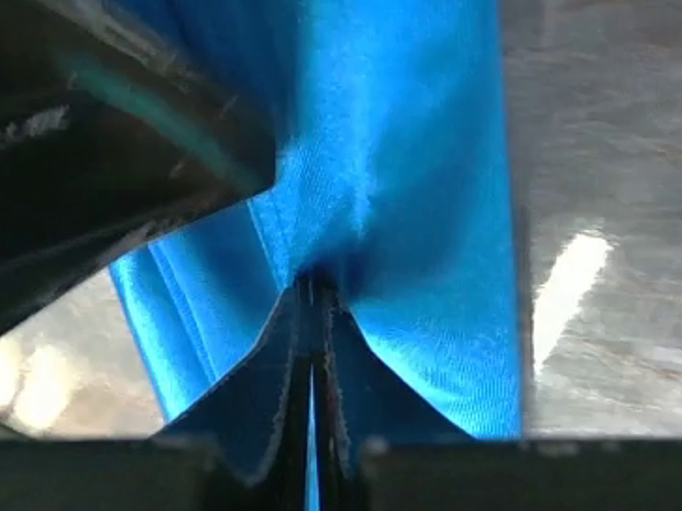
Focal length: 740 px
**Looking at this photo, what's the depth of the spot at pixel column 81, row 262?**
0.096 m.

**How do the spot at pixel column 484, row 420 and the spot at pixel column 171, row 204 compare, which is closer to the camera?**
The spot at pixel column 171, row 204.

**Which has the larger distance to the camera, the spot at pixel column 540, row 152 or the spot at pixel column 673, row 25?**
The spot at pixel column 540, row 152.

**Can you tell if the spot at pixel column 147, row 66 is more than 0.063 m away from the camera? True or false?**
True.

